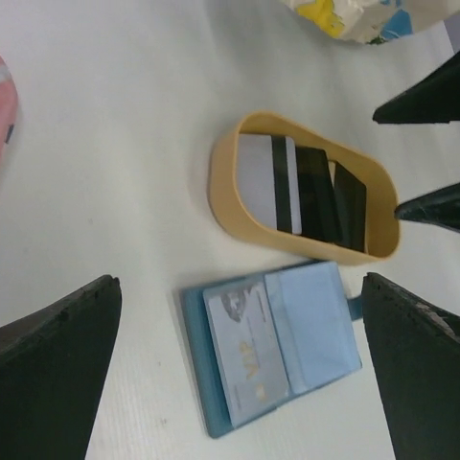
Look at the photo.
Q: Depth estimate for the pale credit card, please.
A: approximately 0.306 metres
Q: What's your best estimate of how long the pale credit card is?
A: approximately 0.096 metres
